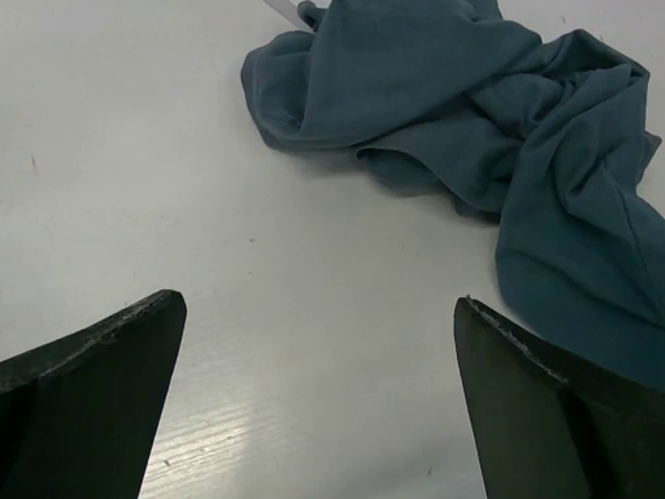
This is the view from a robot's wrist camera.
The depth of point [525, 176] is 11.7 inches.
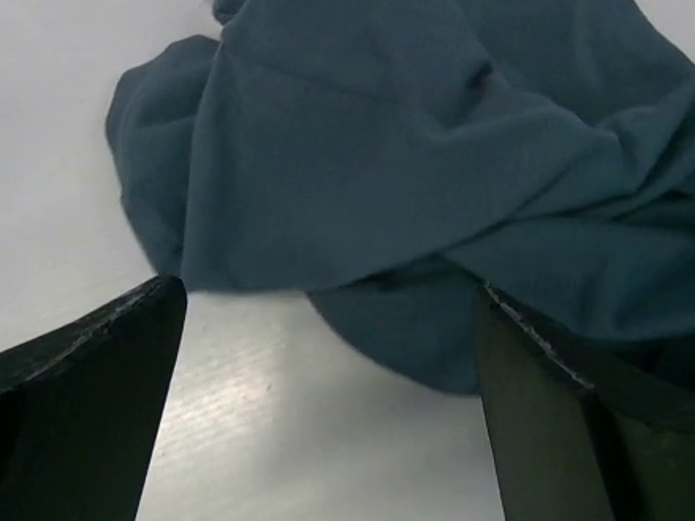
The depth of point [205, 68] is 9.4 inches.
